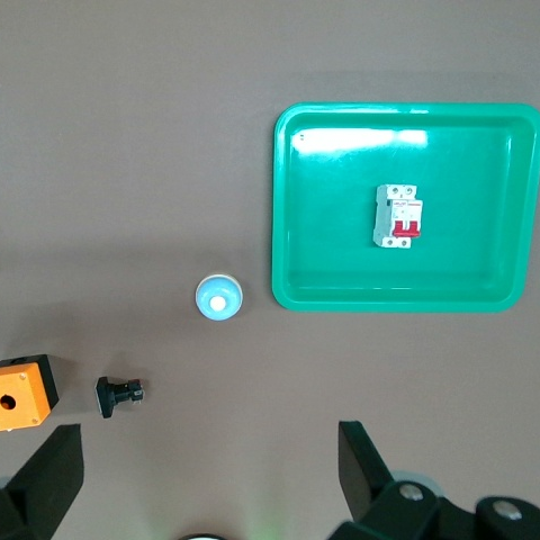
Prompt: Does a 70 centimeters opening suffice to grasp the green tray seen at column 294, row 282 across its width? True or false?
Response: True

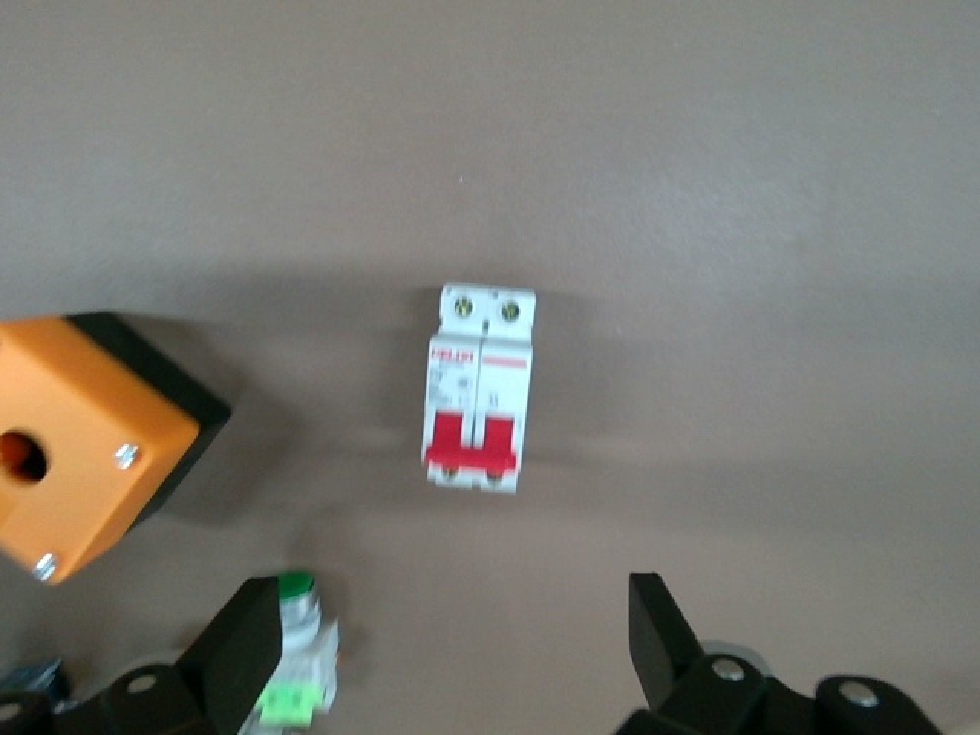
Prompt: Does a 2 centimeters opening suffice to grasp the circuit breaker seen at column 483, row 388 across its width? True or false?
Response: False

